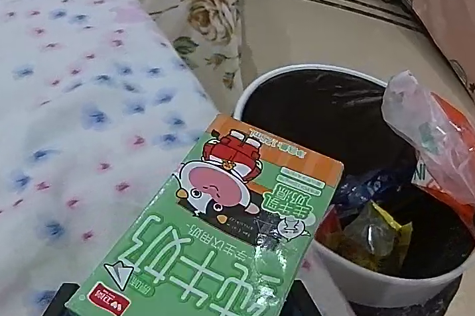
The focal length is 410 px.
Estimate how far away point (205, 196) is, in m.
0.117
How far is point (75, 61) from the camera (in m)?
0.243
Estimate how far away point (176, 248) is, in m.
0.106
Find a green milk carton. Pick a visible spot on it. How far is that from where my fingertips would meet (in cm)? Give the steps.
Where the fingertips would meet: pixel (177, 292), depth ≈ 13.1 cm
Green milk carton: pixel (184, 299), depth ≈ 9.7 cm
Forward = object depth − fingertip depth = 9.7 − 13.1 = -3.4 cm
Right of the fingertips ≈ 0.2 cm
Down from the fingertips ≈ -0.7 cm
Total distance = √(forward² + right² + down²) = √((-3.4)² + 0.2² + (-0.7)²) = 3.5 cm
